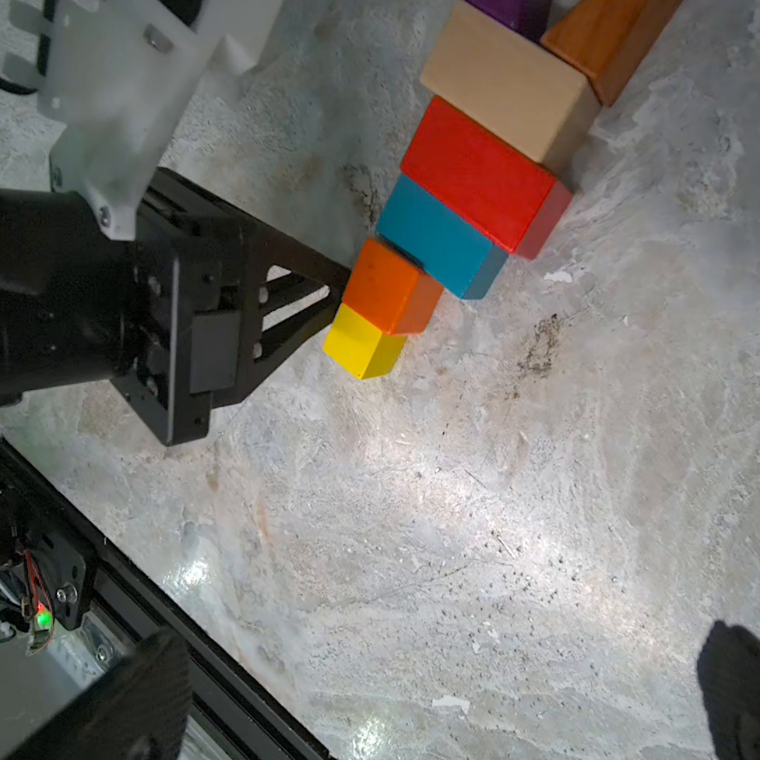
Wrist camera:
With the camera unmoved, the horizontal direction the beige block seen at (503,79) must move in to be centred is left.
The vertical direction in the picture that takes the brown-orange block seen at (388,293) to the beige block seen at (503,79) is up.
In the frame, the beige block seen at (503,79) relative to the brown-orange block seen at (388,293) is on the right.
